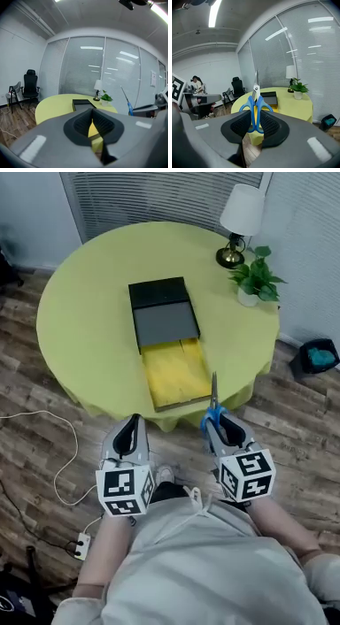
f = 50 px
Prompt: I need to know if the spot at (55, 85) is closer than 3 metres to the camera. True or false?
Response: True

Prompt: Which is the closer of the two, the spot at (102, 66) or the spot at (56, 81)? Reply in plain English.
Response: Going with the spot at (102, 66).

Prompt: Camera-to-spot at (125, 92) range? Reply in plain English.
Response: Maybe 0.931 metres.

